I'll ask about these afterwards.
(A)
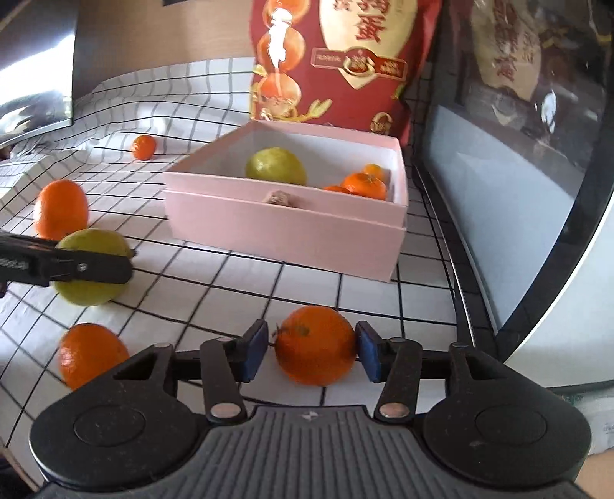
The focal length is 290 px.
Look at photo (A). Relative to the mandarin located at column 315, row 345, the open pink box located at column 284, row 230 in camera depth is farther.
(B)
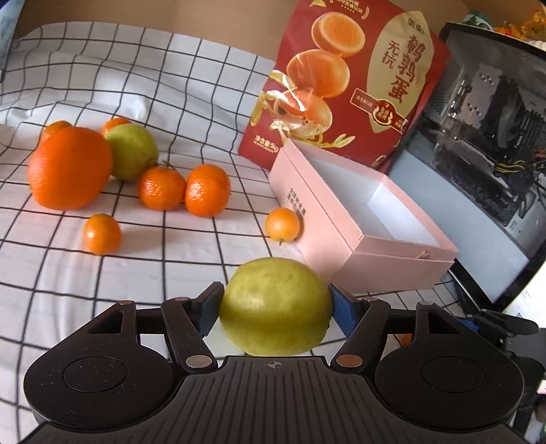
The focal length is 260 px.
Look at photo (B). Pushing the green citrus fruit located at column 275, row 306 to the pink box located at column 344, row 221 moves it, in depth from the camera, farther
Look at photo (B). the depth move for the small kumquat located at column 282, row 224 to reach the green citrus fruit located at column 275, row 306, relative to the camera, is closer
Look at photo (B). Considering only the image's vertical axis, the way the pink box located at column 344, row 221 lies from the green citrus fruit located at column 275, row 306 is up.
